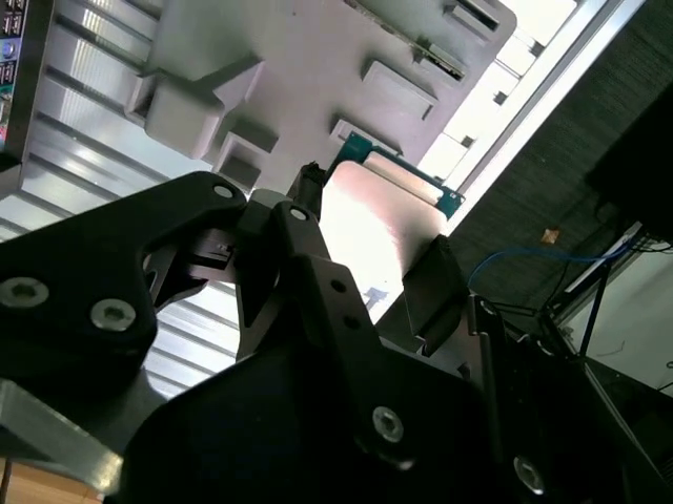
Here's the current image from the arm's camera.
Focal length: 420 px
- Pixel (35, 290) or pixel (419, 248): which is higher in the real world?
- Pixel (35, 290).
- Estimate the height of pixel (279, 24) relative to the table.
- About 0.0 centimeters.
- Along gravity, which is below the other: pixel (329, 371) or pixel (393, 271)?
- Pixel (393, 271).
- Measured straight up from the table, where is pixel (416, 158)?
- About 0.0 centimeters.
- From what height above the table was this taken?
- About 32.4 centimeters.
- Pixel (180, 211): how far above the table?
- About 24.1 centimeters.
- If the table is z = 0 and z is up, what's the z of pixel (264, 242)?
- About 23.2 centimeters.
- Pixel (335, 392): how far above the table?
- About 27.7 centimeters.
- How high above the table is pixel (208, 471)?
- About 29.3 centimeters.
